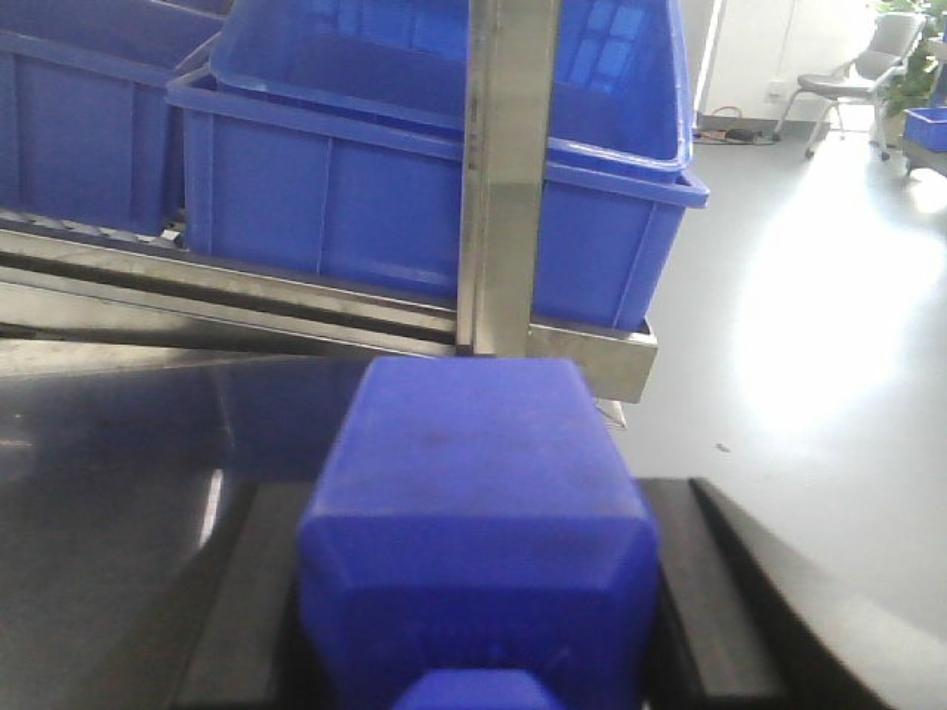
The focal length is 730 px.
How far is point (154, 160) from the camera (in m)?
0.70
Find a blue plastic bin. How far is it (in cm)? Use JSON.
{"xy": [91, 132], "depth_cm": 67.9}
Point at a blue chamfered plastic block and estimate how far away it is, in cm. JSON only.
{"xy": [478, 533], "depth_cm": 7.8}
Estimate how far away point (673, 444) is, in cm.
173.1
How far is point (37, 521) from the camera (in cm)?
43.3
